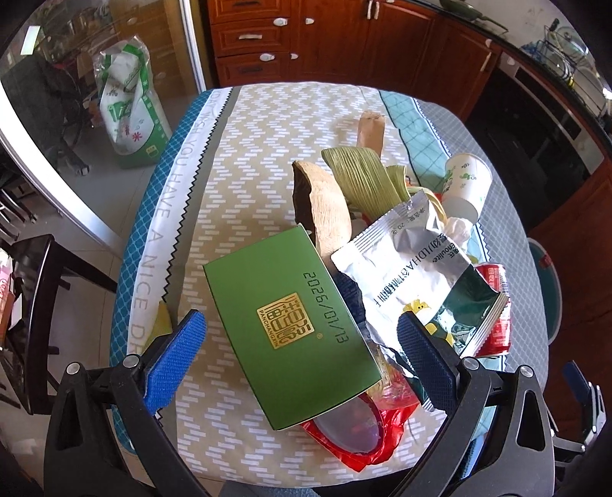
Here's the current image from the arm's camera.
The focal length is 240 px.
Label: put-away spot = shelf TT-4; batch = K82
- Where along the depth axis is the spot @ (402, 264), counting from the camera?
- Approximately 0.154m.
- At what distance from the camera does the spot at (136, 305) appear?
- Approximately 0.203m.
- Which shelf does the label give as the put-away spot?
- The label gives shelf TT-4 as the put-away spot.
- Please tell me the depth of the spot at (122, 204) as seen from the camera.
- Approximately 0.836m.
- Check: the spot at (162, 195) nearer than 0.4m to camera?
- Yes.
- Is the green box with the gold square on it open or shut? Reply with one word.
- Shut
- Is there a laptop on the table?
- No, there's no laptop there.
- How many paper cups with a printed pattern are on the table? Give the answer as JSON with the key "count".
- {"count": 1}
